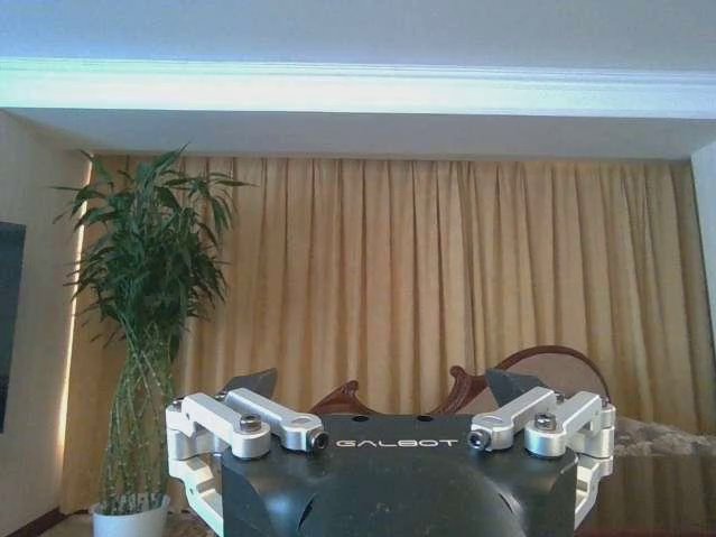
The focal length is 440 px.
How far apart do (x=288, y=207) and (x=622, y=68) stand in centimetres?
209.3

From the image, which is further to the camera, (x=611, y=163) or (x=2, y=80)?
(x=611, y=163)

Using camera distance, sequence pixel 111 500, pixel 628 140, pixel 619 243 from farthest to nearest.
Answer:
pixel 619 243 > pixel 628 140 > pixel 111 500

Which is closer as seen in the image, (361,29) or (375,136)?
(361,29)

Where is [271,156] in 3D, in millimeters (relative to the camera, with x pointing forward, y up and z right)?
(3061, 775, -597)

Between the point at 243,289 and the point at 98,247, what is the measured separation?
0.94 m

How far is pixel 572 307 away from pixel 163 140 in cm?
284.5

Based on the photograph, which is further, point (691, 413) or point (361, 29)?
point (691, 413)

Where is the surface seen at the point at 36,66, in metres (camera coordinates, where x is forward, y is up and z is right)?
(2.253, 1.028, -1.638)

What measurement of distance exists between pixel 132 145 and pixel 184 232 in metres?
0.86

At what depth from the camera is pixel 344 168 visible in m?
3.09

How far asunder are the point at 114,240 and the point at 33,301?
78.9 cm

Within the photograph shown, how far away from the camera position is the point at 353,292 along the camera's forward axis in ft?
9.61

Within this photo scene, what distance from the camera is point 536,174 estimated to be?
10.296 ft

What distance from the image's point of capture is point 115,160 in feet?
9.80

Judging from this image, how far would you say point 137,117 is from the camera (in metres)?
2.36

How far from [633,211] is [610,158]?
50.2cm

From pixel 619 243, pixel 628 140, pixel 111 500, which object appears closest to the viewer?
pixel 111 500

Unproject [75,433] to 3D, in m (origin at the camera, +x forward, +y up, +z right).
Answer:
(2.735, -1.033, -1.770)

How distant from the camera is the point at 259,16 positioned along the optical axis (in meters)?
1.95

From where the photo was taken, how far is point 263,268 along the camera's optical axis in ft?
9.70

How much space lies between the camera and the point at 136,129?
98.99 inches

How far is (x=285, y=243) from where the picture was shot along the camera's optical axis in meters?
2.99
